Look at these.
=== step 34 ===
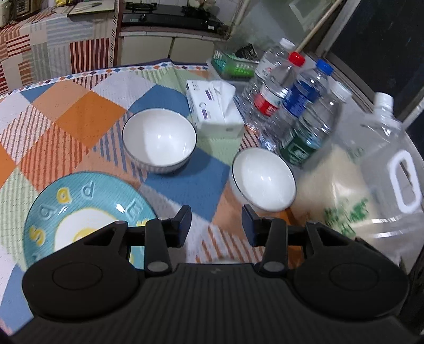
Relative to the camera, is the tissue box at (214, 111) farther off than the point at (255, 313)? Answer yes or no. yes
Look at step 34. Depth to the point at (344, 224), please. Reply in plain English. Close to 0.233 meters.
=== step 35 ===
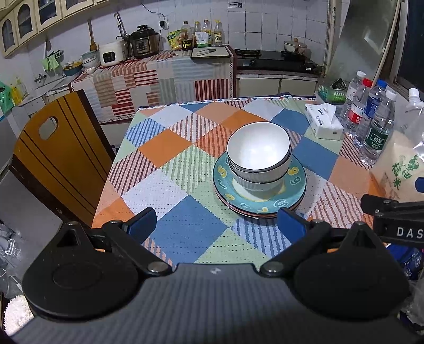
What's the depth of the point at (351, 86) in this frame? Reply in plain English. Roughly 0.511 meters from the viewpoint.
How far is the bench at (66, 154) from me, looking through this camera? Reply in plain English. Looks like 0.525 meters.
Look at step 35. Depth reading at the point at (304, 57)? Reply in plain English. Looks like 1.420 meters.
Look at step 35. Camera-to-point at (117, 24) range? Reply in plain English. 1.302 meters from the camera.
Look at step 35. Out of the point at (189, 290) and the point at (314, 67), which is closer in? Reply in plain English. It's the point at (189, 290).
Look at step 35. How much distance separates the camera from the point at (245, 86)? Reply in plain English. The depth is 1.446 meters.
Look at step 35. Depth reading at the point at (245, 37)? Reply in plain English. Maybe 1.530 meters.
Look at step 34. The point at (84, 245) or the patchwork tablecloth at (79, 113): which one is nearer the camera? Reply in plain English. The point at (84, 245) is closest.
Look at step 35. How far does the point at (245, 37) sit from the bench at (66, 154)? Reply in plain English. It's about 1.694 meters.
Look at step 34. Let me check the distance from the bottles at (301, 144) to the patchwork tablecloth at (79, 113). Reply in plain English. 0.437 meters
